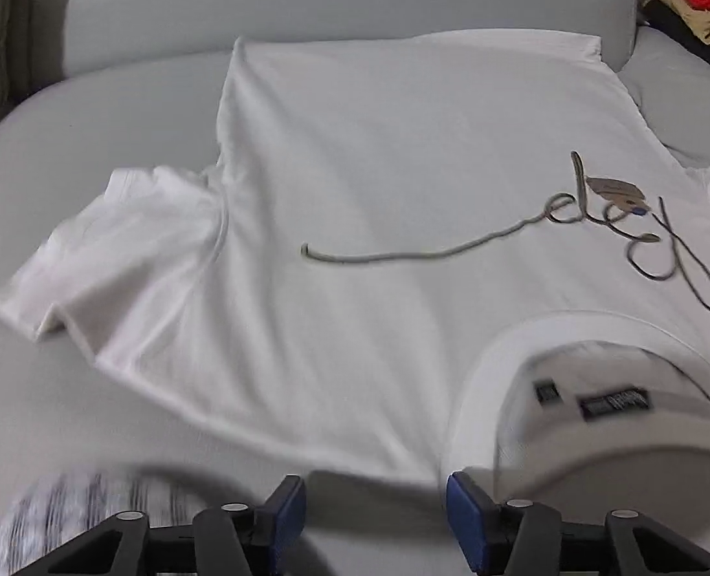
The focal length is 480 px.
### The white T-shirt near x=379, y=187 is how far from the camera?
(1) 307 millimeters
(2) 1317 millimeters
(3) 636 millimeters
1

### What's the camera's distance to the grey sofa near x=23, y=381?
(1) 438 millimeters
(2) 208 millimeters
2

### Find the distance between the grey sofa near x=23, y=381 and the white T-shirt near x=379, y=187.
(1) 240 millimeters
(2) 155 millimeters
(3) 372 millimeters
1

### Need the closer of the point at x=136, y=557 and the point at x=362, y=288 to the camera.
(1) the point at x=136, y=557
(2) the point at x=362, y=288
1

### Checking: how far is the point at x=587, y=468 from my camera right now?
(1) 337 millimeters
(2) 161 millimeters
2

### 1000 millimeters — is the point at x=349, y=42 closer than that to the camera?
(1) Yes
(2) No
1

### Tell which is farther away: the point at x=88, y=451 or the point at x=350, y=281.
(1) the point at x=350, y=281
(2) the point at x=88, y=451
1

